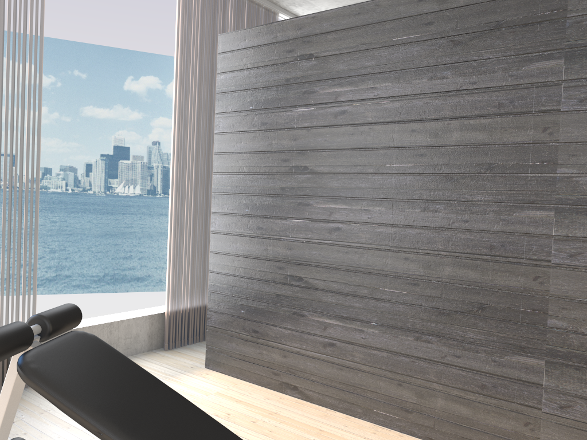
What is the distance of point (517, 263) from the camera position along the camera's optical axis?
217cm

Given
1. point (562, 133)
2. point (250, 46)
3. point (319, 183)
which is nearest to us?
point (562, 133)

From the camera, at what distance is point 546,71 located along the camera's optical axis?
2097 mm

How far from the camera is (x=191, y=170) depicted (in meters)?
3.72

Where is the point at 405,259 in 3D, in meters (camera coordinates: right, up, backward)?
(0.54, -0.19, -2.47)

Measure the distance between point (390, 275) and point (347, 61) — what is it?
1.13m

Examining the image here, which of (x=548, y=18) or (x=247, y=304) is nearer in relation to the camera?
(x=548, y=18)

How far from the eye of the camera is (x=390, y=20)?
2519 millimetres

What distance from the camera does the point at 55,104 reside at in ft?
95.5

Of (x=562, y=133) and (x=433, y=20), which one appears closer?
(x=562, y=133)

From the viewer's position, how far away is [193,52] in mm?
3663

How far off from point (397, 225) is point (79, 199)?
30.3 meters

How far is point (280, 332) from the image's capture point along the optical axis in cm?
293

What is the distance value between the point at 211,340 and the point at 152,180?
96.9ft

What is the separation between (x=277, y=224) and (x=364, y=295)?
26.7 inches

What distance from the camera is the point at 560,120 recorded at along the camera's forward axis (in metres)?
2.07

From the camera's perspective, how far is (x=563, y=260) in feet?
6.76

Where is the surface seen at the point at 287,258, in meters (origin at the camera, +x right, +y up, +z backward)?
(-0.03, -0.22, -2.90)

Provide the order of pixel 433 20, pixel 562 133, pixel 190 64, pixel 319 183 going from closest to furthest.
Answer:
pixel 562 133 < pixel 433 20 < pixel 319 183 < pixel 190 64

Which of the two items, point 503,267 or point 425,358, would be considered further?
point 425,358

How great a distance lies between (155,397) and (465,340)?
1448 millimetres

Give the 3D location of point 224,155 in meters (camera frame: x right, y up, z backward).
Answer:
(-0.43, 0.40, -3.19)

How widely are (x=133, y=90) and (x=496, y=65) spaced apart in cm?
3124
